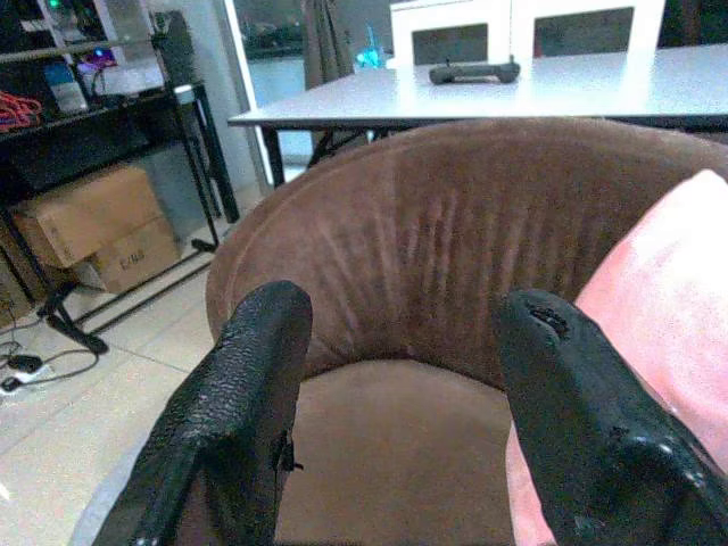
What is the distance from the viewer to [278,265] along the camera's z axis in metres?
0.707

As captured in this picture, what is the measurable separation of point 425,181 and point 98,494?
0.643 meters

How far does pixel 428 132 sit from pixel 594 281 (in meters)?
0.398

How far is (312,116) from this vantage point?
36.46 inches

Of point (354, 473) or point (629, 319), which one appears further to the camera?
point (354, 473)

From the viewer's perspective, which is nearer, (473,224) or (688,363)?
(688,363)

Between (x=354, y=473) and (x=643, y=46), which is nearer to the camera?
(x=354, y=473)

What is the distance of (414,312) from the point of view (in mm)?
738

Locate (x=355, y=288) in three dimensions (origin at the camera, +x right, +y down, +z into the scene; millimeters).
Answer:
(-24, 24, 740)

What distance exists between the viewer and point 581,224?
576mm

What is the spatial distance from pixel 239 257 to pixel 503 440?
454 mm

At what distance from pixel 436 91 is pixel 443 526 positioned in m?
0.836

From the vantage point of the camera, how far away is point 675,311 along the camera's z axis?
30.8cm

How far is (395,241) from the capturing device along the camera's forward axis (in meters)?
0.720

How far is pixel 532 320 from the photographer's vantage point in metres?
0.084

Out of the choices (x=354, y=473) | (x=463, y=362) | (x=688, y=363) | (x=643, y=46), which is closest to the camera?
(x=688, y=363)

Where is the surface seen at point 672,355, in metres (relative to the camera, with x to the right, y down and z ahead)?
(0.192, 0.052, 0.296)

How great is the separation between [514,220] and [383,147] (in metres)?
0.251

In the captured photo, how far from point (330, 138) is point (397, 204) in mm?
464

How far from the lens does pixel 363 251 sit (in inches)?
28.70

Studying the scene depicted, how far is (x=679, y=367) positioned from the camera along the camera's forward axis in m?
0.289

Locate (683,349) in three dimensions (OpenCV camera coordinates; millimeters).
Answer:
(195, 48, 291)

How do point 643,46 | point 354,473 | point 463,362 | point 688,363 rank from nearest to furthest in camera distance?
point 688,363, point 354,473, point 463,362, point 643,46
